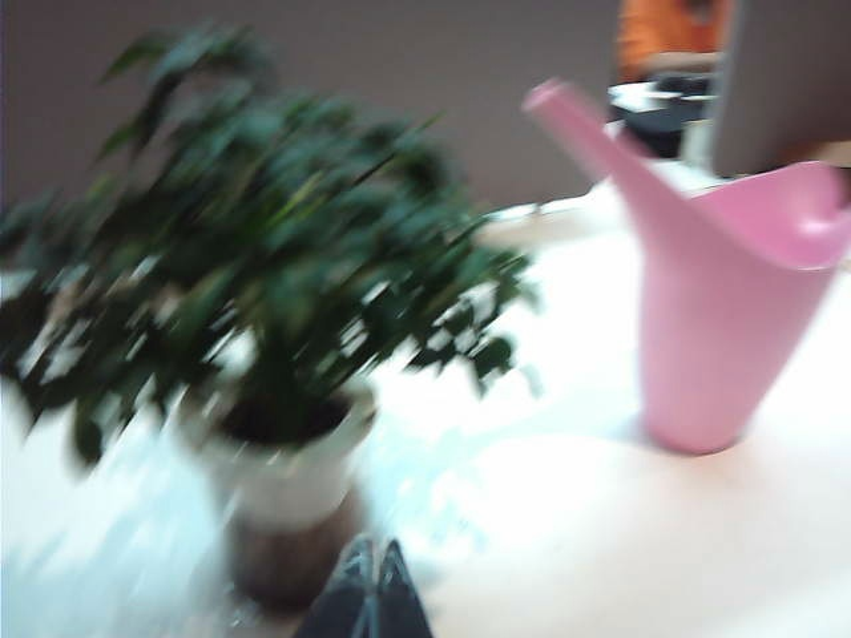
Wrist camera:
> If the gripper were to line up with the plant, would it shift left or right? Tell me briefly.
Hmm, left.
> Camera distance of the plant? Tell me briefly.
Close to 7.3 inches.
